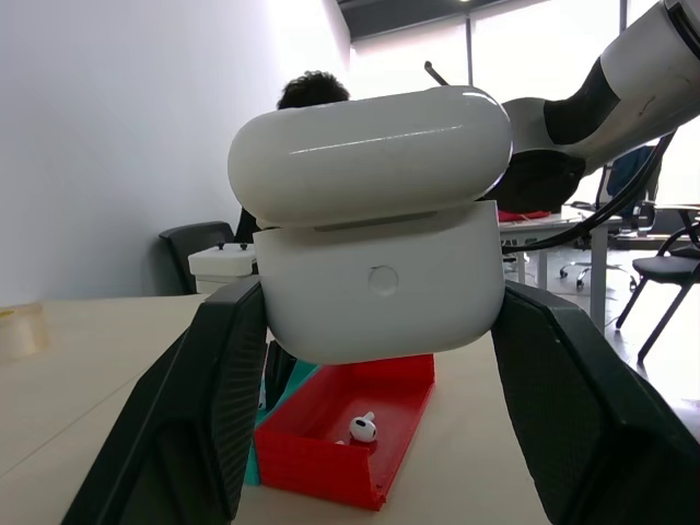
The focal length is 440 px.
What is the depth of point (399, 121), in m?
0.075
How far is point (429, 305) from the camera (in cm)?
8.7
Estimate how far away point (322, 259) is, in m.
0.087
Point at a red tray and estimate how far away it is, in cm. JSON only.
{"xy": [331, 467], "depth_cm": 23.6}
